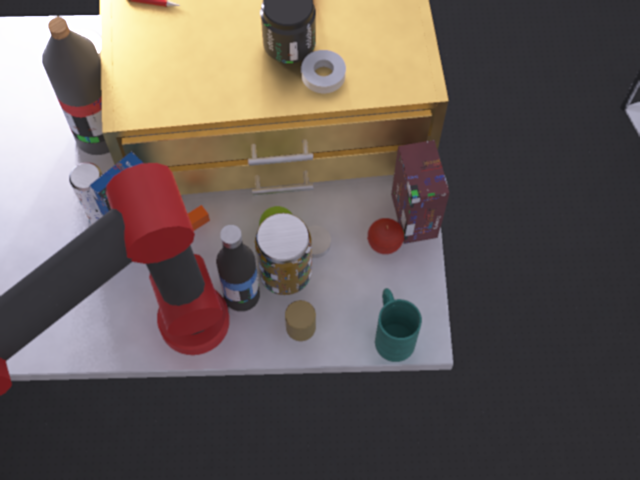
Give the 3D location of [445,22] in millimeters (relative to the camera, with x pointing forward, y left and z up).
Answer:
(2996, -389, 673)

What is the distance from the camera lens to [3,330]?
45.69 inches

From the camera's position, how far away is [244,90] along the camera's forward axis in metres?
1.515

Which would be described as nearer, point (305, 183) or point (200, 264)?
point (200, 264)

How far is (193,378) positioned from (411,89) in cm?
124.4

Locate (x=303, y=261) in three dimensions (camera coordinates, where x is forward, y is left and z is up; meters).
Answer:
(1.506, 0.026, -0.033)

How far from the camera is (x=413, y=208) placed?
5.005ft

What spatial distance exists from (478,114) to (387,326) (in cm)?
142.1

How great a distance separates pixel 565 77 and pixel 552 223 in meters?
0.498

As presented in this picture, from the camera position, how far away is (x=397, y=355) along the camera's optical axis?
1.523 metres

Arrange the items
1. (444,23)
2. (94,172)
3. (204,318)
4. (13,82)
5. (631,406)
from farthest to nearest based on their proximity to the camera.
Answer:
(444,23) > (631,406) > (13,82) > (94,172) > (204,318)

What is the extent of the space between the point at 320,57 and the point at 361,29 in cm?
9.8

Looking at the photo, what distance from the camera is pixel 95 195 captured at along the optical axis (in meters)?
1.497

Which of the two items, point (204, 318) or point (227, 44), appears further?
point (227, 44)

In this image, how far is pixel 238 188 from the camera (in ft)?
5.455

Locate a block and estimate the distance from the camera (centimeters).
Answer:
(198, 217), 163.3 centimeters

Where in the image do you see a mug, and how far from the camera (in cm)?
(397, 325), 157.5 cm

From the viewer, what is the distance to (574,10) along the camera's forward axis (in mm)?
3017

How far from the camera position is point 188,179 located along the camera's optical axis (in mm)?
1616
